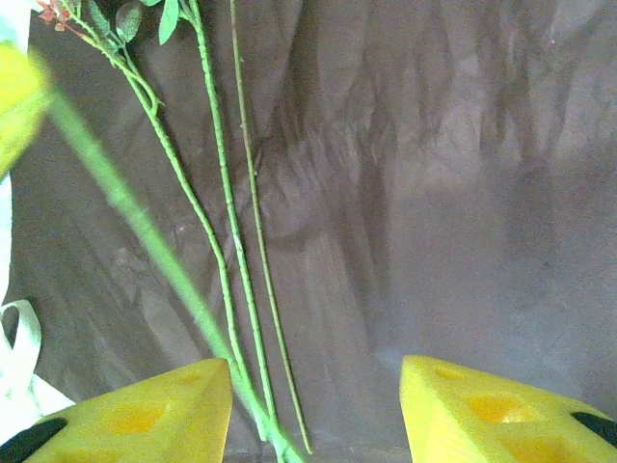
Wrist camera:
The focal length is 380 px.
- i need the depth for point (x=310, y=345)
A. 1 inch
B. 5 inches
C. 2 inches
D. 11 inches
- D. 11 inches
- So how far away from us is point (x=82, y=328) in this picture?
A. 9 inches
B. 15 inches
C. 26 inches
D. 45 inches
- B. 15 inches
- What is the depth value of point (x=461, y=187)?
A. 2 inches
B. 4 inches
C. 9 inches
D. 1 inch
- C. 9 inches
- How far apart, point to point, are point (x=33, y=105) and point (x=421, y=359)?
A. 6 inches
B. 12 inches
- A. 6 inches
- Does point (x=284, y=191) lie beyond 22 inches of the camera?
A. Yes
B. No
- B. No
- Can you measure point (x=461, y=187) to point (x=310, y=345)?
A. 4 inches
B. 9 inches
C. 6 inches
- C. 6 inches
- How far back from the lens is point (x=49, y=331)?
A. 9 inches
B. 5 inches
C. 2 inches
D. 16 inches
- D. 16 inches
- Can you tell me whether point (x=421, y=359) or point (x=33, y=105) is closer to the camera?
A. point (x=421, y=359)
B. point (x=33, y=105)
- A. point (x=421, y=359)
